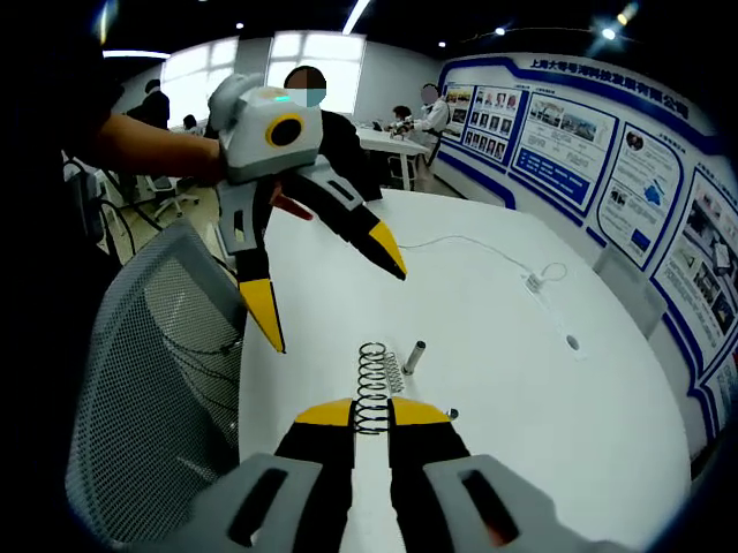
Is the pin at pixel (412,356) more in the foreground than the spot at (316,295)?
yes
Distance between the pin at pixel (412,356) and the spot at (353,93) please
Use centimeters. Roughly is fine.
Close to 471cm.
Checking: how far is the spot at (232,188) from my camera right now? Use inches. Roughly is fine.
It's about 6in away.
